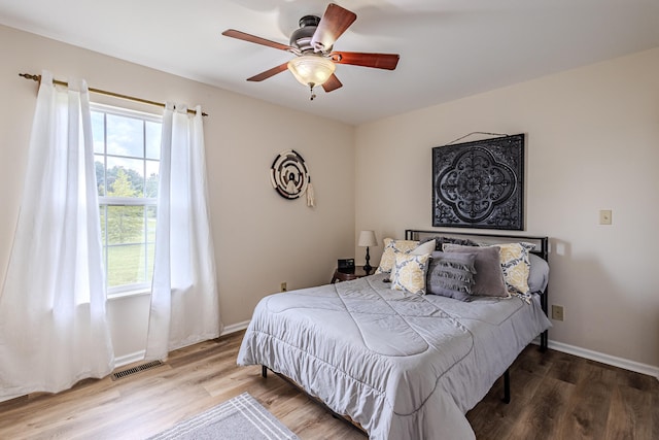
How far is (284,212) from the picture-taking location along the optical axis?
3.67 metres

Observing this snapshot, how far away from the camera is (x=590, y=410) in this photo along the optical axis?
6.53 feet

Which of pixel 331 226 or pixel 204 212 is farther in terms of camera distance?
pixel 331 226

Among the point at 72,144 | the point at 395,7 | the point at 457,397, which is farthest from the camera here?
the point at 72,144

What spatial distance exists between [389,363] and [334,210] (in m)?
2.81

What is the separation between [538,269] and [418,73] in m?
1.90

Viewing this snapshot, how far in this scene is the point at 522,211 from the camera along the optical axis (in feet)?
9.73

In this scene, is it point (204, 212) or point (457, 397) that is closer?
point (457, 397)

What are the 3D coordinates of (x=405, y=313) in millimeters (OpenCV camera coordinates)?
(488, 604, 2092)

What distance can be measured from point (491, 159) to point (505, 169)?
0.53 ft

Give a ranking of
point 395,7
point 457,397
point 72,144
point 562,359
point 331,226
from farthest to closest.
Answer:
1. point 331,226
2. point 562,359
3. point 72,144
4. point 395,7
5. point 457,397

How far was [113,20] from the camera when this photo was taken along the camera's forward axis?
205cm

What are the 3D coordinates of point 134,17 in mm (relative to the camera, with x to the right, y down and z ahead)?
(-1213, -1261, 2018)

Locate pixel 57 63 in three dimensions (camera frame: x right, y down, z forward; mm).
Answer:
(-1912, -1099, 2279)

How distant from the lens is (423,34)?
7.14 ft

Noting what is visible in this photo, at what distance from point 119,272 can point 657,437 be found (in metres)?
3.68

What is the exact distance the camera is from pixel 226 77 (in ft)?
9.53

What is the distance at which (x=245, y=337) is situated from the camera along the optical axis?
2.39 metres

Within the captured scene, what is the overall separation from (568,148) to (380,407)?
2.63 metres

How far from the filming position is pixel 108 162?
8.39 feet

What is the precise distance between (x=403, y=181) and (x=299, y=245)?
146 cm

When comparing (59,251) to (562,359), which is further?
(562,359)

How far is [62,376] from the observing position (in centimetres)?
221
